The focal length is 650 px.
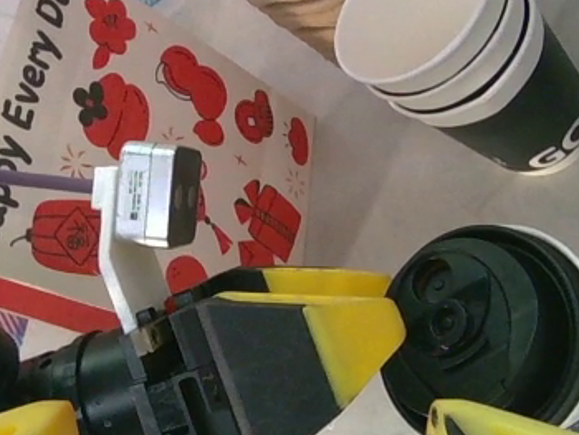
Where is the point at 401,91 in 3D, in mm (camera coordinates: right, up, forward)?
(53, 60, 312)

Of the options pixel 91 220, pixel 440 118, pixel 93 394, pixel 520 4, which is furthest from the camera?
pixel 91 220

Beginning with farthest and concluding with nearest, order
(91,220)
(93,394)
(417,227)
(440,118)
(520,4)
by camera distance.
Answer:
(417,227) > (91,220) > (440,118) > (520,4) > (93,394)

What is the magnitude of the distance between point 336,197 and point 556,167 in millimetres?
171

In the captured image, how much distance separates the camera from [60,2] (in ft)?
1.26

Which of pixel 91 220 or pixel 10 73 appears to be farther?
pixel 91 220

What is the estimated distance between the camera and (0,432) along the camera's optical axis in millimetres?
79

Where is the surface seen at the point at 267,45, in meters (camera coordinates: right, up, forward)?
(-0.023, 0.174, 0.652)

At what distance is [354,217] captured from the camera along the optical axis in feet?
1.60

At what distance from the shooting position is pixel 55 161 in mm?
365

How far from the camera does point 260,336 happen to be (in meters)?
0.21

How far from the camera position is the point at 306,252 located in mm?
510

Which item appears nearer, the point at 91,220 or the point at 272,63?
the point at 91,220

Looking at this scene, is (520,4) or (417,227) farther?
(417,227)

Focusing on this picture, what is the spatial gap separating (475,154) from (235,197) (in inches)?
6.53

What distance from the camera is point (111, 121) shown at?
1.315 feet

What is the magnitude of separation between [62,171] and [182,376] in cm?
19.5

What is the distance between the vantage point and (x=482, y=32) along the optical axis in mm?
282

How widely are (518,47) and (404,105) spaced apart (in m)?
0.06

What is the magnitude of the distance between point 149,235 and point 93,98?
0.20m

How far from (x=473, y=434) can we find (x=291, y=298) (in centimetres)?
15.0

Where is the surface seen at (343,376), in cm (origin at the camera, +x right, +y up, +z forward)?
(1.7, -5.1, 21.4)

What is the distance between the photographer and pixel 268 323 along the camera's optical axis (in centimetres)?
21.2
